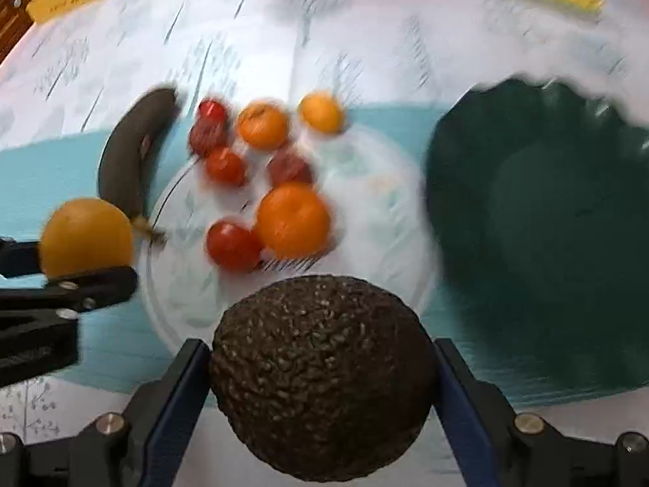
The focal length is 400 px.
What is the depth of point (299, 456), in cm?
8.6
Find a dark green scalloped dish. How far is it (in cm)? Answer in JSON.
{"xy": [573, 234], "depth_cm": 22.4}
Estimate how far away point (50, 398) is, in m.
0.22
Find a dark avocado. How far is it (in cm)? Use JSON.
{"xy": [325, 371], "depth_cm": 8.8}
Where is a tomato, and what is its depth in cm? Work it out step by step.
Pixel: (232, 246)
Edges: (207, 234), (259, 260)
Apparent size = √((259 − 207)² + (260 − 234)²) = 58 px
Physical size ≈ 3.6 cm
Depth = focal length × physical size / apparent size = 400 × 3.6 / 58 = 24.8 cm
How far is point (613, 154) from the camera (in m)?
0.25
